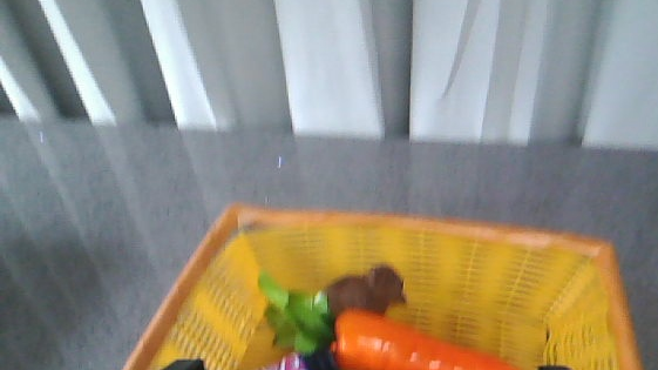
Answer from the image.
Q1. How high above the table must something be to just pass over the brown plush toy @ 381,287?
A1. The top of the brown plush toy @ 381,287 is 5.7 centimetres above the table.

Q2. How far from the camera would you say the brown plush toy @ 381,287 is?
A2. The estimated depth of the brown plush toy @ 381,287 from the camera is 40.9 centimetres.

